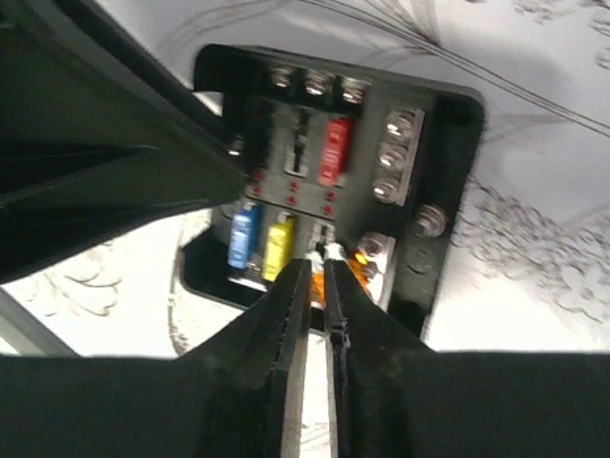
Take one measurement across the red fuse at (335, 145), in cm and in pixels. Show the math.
Physical span ≈ 2.1 cm
Edge pixels: (328, 186), (341, 119)
Apparent span = √((341 − 328)² + (186 − 119)²) = 68 px
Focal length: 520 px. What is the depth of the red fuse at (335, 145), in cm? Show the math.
Depth = focal length × physical span / apparent span = 520 × 2.1 / 68 = 16.1 cm
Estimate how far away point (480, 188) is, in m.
0.174
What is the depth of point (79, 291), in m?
0.244
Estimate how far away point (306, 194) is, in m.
0.166
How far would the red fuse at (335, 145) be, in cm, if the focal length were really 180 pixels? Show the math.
Depth = focal length × physical span / apparent span = 180 × 2.1 / 68 = 5.6 cm
